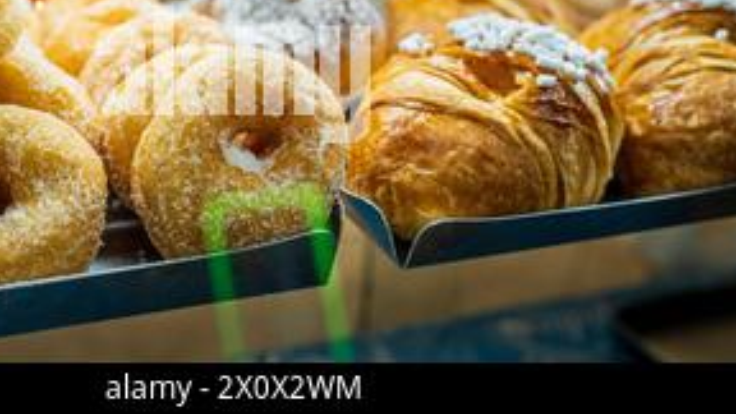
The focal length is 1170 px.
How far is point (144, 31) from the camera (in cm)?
47.4
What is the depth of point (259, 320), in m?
0.61
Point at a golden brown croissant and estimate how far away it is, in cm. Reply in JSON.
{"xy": [484, 126], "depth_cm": 44.4}
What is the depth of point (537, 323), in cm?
66.0
